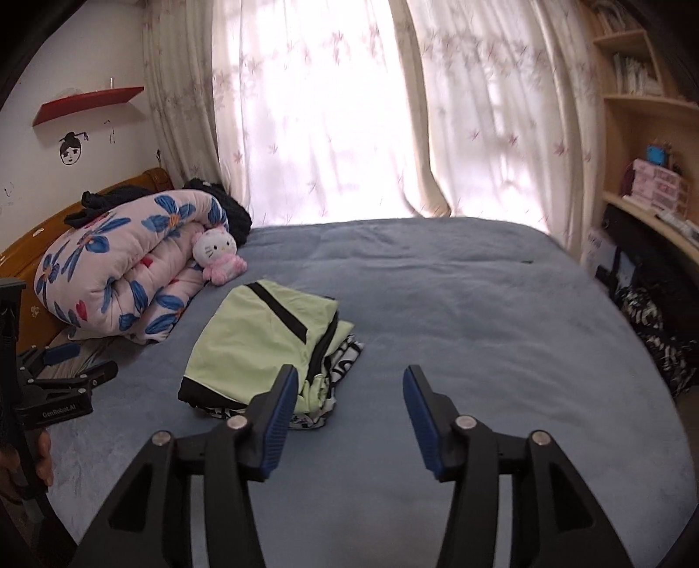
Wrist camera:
### From the camera, how far is point (246,177)? A rough figure will do.
1151 millimetres

### Depth check: is point (253,379) in front of point (182,168) from the camera's point of view?
yes

### farther from camera: point (318,432) than point (331,180)?
no

### Along the viewing direction, how far away is point (320,94)? A rough figure will do.
896 millimetres

### Let me know the depth of point (381,211). A rough figure will do.
1182 millimetres

